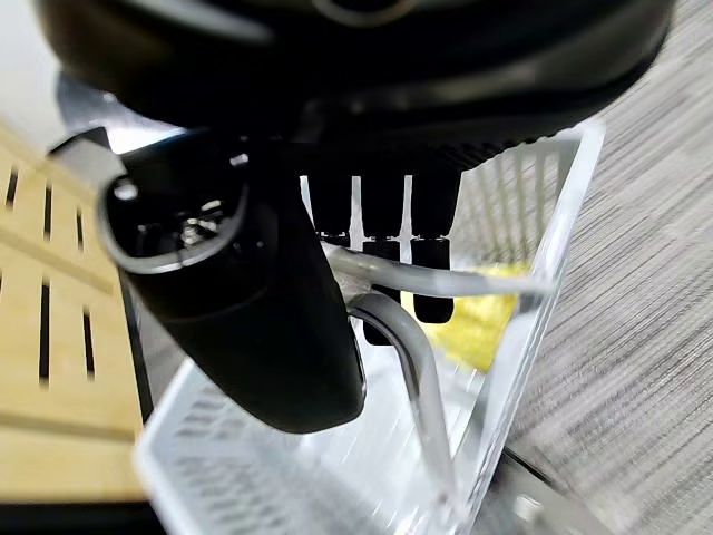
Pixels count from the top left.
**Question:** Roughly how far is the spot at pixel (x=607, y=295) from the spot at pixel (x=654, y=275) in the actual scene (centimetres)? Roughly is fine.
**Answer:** Roughly 9 centimetres.

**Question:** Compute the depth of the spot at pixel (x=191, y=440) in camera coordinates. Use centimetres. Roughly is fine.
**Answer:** Roughly 32 centimetres.

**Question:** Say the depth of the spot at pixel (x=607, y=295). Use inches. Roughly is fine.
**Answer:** Roughly 24 inches.

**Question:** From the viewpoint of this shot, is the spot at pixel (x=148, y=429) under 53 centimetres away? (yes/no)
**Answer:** Yes.

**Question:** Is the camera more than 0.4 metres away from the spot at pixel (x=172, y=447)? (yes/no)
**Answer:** No.

